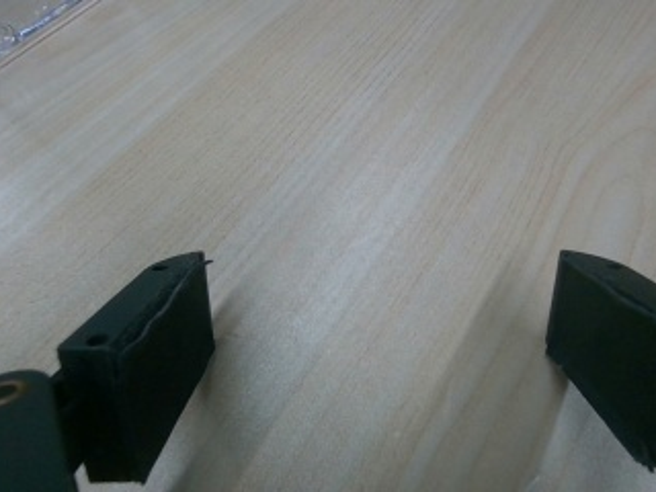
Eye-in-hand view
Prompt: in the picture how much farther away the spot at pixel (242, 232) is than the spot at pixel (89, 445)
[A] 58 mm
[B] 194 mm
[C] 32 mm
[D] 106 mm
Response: A

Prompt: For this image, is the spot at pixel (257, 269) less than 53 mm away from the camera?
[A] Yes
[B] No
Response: B

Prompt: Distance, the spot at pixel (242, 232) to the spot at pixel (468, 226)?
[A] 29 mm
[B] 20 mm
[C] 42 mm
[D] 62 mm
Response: D

